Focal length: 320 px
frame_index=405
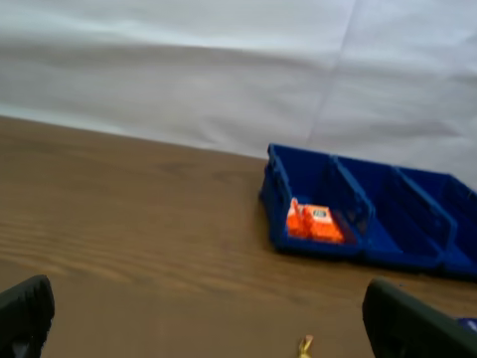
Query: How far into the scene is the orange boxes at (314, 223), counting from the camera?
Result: Approximately 0.418 m
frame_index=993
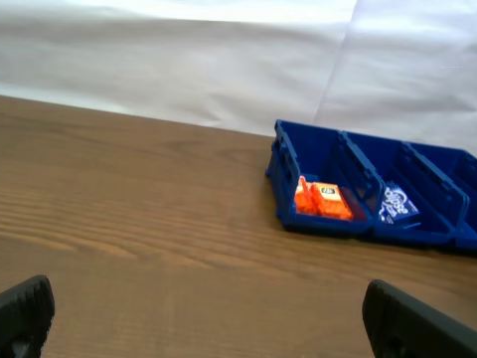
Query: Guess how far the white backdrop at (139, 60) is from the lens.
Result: Approximately 0.540 m
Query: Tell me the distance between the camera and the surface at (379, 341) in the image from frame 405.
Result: Approximately 0.089 m
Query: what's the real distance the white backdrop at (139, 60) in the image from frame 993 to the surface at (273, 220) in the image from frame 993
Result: Approximately 0.358 m
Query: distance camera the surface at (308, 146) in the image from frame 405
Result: Approximately 0.631 m
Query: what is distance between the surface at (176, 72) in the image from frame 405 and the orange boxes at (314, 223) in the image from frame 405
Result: Approximately 0.341 m
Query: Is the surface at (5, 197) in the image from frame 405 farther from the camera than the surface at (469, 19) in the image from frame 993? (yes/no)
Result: No
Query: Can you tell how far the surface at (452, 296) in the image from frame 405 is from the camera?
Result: Approximately 0.410 m
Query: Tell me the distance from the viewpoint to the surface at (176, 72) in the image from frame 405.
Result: Approximately 0.549 m
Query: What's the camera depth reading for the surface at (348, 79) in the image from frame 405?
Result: Approximately 0.576 m
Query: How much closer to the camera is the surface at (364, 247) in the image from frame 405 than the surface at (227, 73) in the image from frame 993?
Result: 0.175 m
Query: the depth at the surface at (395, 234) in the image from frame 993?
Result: Approximately 0.395 m
